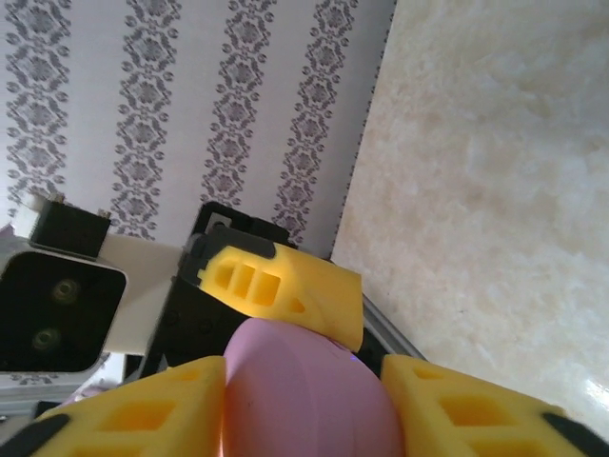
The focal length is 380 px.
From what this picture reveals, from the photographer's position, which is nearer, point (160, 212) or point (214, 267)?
point (214, 267)

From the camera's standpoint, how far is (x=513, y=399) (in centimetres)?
6.9

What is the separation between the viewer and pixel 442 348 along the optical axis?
1.357 ft

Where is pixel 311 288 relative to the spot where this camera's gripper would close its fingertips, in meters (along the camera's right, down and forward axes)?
(0.001, -0.018, 0.022)

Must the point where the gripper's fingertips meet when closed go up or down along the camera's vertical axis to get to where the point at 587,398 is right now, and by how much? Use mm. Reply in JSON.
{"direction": "down", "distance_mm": 88}

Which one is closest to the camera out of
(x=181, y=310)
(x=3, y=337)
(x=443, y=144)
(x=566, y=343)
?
(x=3, y=337)

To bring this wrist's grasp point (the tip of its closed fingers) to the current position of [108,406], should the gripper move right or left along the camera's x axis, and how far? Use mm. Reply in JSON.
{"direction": "left", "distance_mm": 37}

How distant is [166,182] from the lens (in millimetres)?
612

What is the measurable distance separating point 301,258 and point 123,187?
557mm

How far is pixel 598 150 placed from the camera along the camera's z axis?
11.25 inches

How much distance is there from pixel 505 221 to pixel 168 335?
1.058 ft

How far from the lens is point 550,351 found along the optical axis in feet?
1.00

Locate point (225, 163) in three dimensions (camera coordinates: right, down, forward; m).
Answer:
(-0.133, -0.117, 0.633)

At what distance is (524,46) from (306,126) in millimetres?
367

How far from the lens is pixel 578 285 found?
29.0cm

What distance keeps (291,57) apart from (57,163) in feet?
1.30

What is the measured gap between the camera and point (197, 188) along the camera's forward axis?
633 millimetres

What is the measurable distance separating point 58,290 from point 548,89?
39.0 centimetres

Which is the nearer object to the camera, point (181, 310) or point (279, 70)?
point (181, 310)

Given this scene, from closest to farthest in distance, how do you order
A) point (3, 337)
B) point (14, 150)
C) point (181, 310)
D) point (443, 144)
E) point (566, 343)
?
point (3, 337) → point (181, 310) → point (566, 343) → point (443, 144) → point (14, 150)

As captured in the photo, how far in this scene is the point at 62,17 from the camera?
494 millimetres

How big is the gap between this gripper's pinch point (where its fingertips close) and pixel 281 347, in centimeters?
1.3

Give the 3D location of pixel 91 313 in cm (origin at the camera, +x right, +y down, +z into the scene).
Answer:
(-7.8, 3.0, 13.7)

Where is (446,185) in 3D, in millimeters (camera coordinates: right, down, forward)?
(165, -55, 433)

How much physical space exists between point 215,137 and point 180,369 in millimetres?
576

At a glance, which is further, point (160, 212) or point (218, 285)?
point (160, 212)

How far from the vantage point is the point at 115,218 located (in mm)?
605
